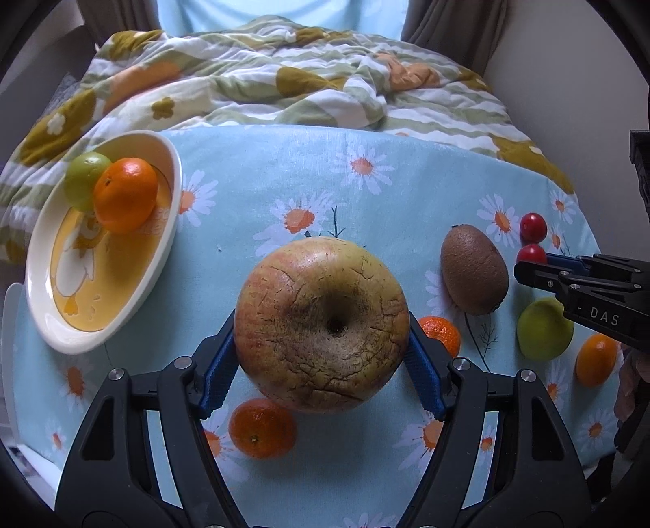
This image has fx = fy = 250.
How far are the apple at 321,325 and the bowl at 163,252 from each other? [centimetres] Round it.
11
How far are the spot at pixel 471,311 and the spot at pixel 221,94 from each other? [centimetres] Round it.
65
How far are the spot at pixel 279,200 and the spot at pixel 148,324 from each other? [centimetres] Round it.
14
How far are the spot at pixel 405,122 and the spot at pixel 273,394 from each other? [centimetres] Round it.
61
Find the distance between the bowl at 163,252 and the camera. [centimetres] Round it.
13
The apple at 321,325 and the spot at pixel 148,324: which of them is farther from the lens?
spot at pixel 148,324
